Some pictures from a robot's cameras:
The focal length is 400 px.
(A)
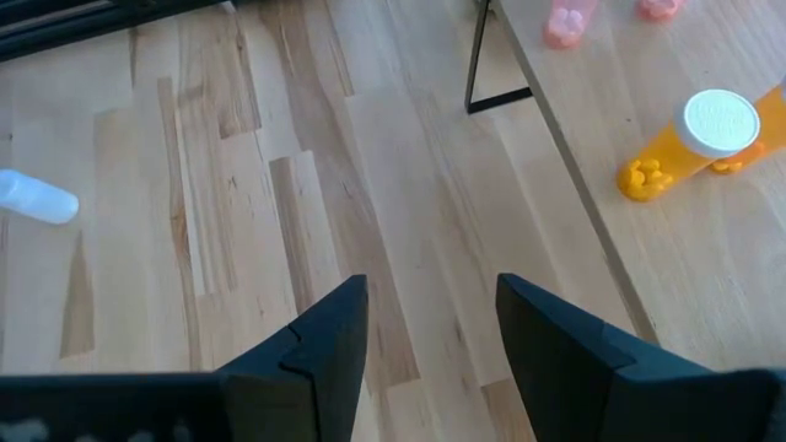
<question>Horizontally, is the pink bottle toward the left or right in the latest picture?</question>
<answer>right</answer>
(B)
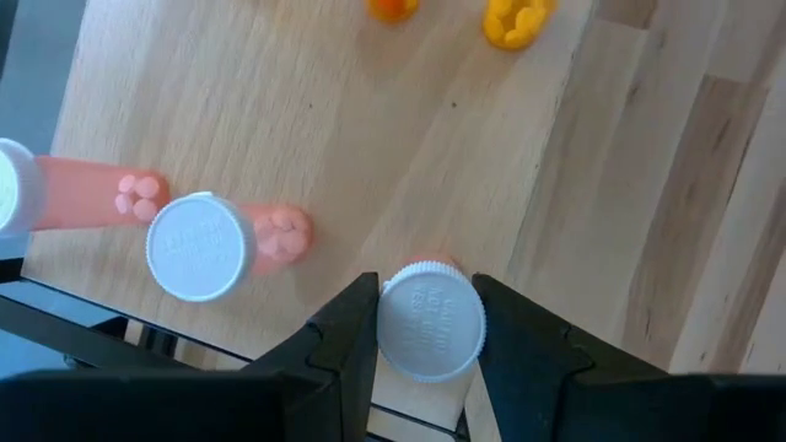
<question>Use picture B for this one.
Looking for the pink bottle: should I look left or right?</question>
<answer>left</answer>
